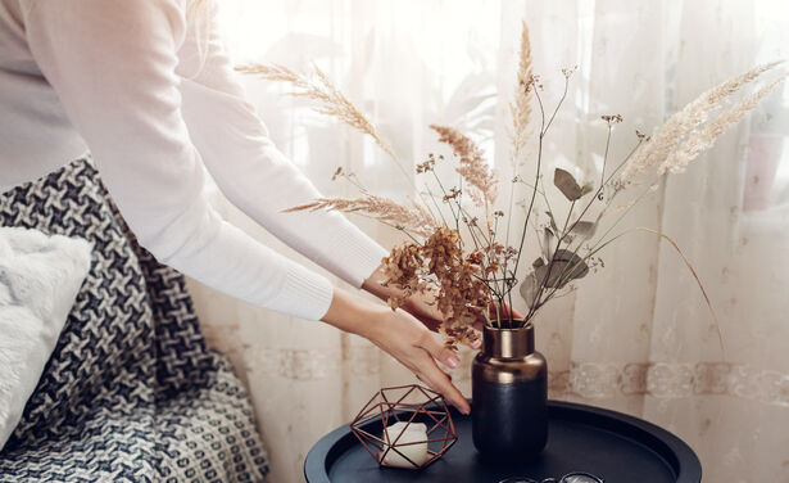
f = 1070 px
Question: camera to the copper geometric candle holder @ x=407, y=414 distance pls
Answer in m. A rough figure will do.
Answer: 1.71

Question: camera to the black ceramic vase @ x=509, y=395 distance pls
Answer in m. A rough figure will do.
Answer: 1.48

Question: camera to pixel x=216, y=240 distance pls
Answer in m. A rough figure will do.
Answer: 1.41

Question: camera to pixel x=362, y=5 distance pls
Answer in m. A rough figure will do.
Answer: 2.02

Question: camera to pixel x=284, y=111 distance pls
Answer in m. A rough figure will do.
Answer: 2.09

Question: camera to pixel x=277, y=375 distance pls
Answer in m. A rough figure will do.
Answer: 2.19

